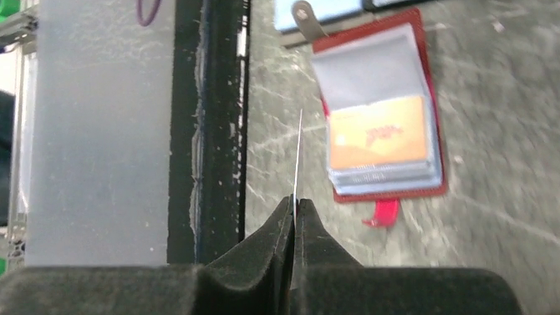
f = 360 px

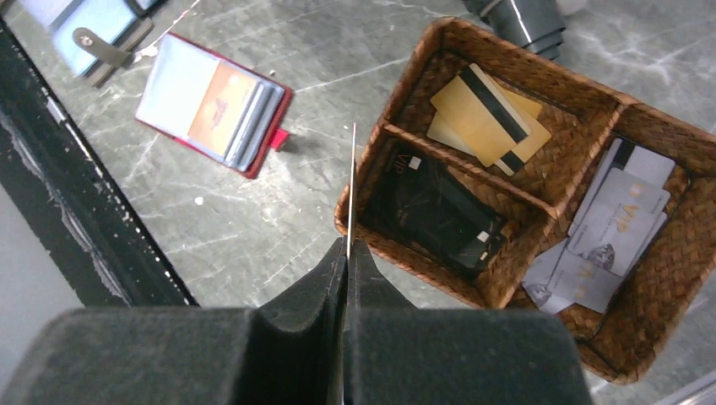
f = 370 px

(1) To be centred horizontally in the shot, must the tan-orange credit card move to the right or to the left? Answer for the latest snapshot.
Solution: right
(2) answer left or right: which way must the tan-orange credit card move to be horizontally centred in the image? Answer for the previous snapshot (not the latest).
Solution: left
